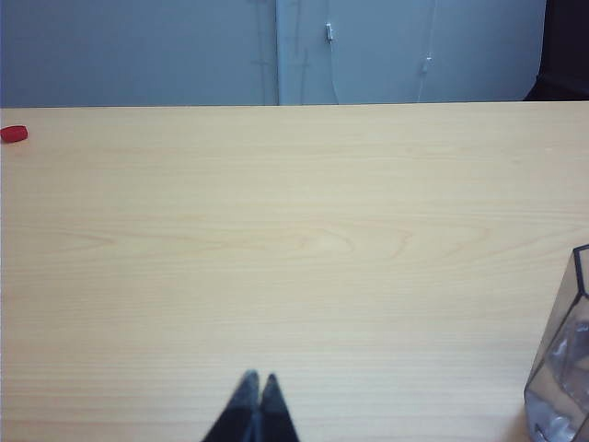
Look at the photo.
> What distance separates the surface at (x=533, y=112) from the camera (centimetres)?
65.0cm.
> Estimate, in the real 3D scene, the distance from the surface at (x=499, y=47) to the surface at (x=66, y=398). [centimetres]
194.4cm.
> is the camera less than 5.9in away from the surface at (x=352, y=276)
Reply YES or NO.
NO.
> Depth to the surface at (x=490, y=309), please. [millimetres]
301mm.
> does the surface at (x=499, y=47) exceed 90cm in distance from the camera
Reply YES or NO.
YES.
